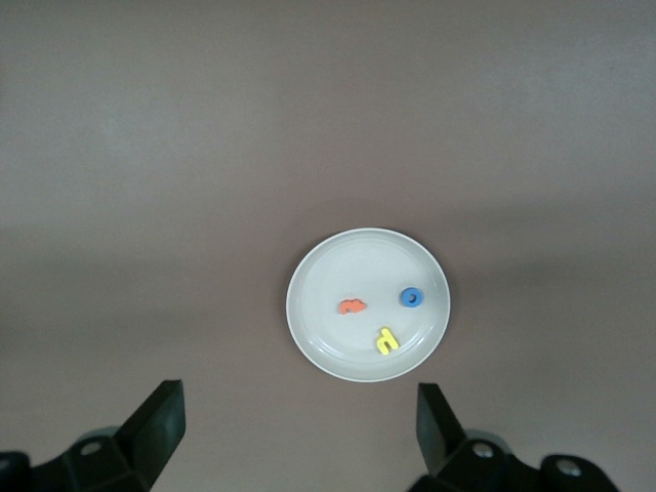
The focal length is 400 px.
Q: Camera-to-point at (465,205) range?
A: Along the camera's viewing axis, the point at (465,205) is 0.471 metres out.
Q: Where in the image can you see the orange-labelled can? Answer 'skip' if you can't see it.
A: skip
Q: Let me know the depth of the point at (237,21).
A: The camera is separated from the point at (237,21) by 0.432 metres.
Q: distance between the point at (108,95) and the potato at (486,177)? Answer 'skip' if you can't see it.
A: skip
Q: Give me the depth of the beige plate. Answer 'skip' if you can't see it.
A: The range from the camera to the beige plate is 0.491 metres.
